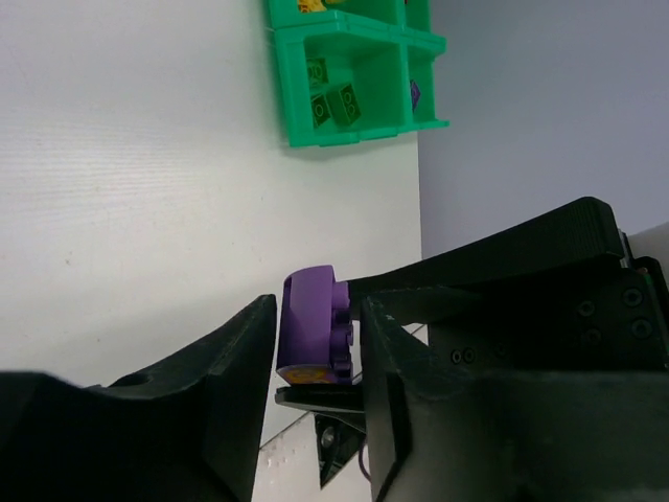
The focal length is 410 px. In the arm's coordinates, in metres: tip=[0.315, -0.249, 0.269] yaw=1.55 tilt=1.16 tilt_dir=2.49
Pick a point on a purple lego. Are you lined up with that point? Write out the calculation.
Purple lego: at (317, 326)
Where the gripper would land, going straight down: (53, 269)
Gap right in the image ≈ -0.021 m (measured in the arm's xy plane; from this camera angle, the point appears right of the landing spot)
Gap up in the image ≈ -0.002 m
Image right, in the arm's axes = (cos(yaw), sin(yaw)) = (cos(1.55), sin(1.55)) = (0.021, 1.000)
Image up, in the arm's axes = (-sin(yaw), cos(yaw)) = (-1.000, 0.021)
Move = gap right * image right + gap up * image up = -0.021 * (0.021, 1.000) + (-0.002) * (-1.000, 0.021) = (0.002, -0.021) m
New position = tip + move = (0.315, -0.249) + (0.002, -0.021) = (0.317, -0.270) m
Distance to move = sqrt(0.002^2 + (-0.021)^2) = 0.021 m
Lined up (within 0.02 m)? 0.021 >= 0.02, so no
